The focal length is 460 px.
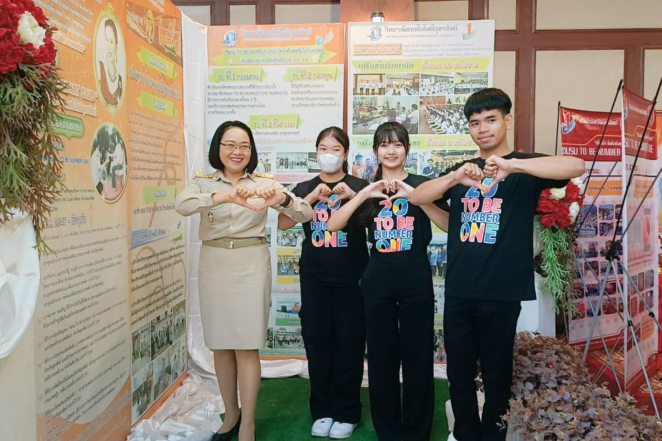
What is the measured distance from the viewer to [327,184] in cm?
250

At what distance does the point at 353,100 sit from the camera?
3709 mm

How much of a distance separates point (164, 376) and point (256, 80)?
90.2 inches

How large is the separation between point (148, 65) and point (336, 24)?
1.57m

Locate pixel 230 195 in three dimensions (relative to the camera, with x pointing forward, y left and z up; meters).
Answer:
(2.09, 0.45, 0.11)

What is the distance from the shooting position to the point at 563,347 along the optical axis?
2.17 meters

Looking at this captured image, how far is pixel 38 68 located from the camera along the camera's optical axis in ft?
4.02

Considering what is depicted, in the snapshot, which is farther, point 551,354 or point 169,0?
point 169,0

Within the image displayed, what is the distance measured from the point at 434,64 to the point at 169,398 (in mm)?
3061

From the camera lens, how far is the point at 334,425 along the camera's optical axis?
8.29 feet

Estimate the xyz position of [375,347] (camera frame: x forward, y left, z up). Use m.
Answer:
(2.29, -0.22, -0.63)

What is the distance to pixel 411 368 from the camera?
227 cm

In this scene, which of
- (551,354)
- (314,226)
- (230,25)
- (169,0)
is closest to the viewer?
(551,354)

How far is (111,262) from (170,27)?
1.68 meters

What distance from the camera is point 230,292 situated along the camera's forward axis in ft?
7.45

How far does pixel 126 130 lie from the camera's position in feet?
8.16

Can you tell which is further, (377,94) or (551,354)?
(377,94)

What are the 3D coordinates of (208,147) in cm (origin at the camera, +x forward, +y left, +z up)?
(378, 99, 59)

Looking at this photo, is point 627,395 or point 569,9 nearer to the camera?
point 627,395

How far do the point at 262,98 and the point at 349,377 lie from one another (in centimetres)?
230

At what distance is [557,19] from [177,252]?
153 inches

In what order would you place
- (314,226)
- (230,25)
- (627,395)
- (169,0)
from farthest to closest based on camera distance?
(230,25)
(169,0)
(314,226)
(627,395)

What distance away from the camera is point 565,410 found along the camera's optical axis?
1.59 metres
